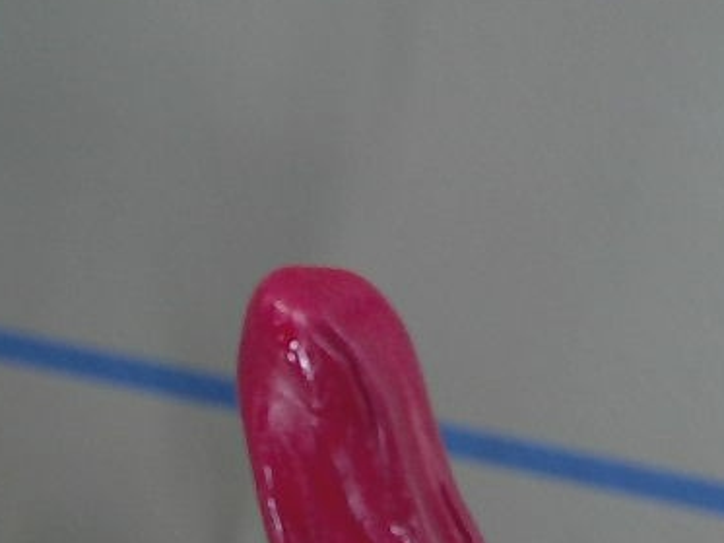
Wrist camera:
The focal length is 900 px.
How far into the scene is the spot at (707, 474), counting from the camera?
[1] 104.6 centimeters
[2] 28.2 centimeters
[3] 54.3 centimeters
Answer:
2
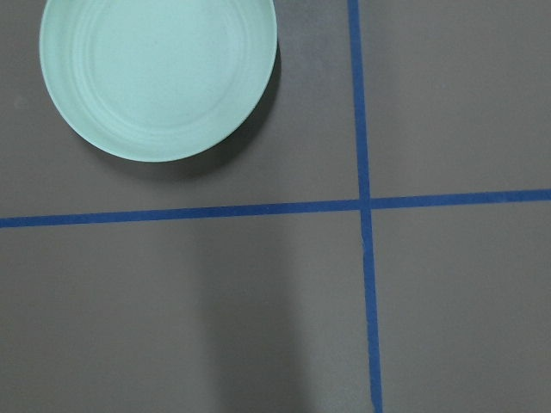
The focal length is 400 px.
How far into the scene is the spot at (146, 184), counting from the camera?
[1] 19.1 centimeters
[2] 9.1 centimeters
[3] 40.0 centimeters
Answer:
3
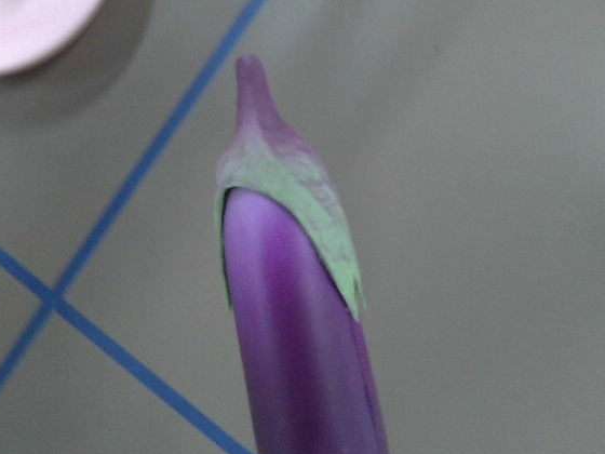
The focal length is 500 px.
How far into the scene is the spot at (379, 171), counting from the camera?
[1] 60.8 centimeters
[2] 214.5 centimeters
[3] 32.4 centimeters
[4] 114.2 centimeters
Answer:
3
